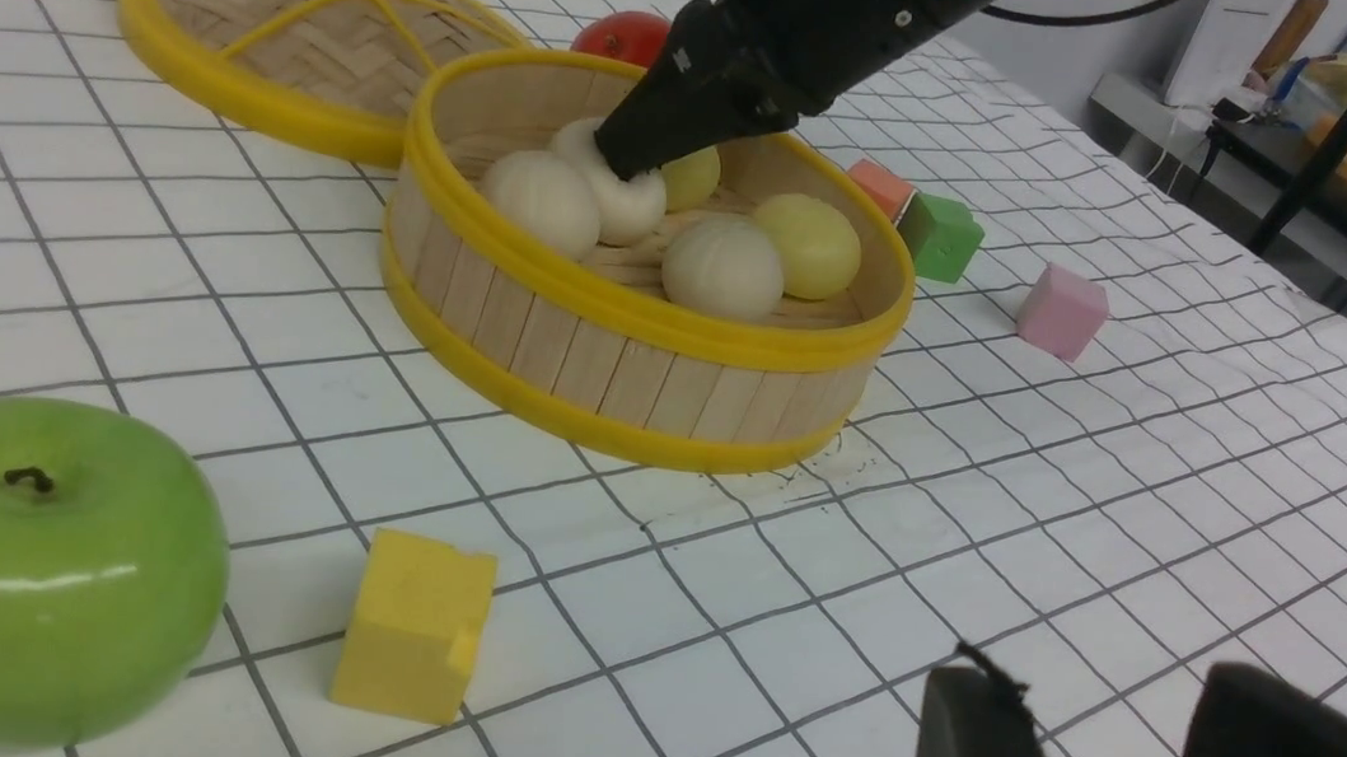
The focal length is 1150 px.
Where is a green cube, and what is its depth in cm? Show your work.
Location: (943, 234)
Endpoints: (902, 218), (971, 258)
Span in pixels = sqrt((971 - 902)**2 + (258 - 218)**2) = 80 px
Real span ~ 4.4 cm
Distance from the camera = focal length * real span / span in pixels = 1150 * 4.4 / 80 = 63.2 cm
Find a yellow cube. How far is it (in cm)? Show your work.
Location: (406, 667)
Endpoints: (392, 714), (439, 542)
Span in pixels = sqrt((439 - 392)**2 + (714 - 542)**2) = 178 px
Real span ~ 4.7 cm
Distance from the camera = focal length * real span / span in pixels = 1150 * 4.7 / 178 = 30.4 cm
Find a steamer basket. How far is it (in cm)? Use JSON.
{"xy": [682, 389], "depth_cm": 40.9}
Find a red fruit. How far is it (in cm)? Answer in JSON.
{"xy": [626, 37], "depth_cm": 56.2}
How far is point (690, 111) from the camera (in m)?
0.429
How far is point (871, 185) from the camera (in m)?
0.634
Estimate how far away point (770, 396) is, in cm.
42.2
